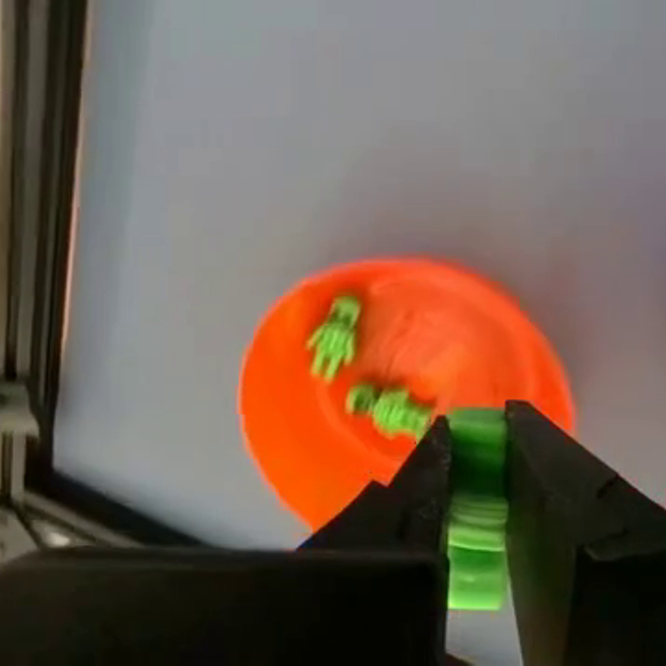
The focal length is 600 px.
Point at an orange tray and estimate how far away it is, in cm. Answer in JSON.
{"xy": [448, 339], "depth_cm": 23.1}
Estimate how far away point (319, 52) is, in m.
0.209
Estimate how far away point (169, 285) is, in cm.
25.8
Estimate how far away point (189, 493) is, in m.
0.297
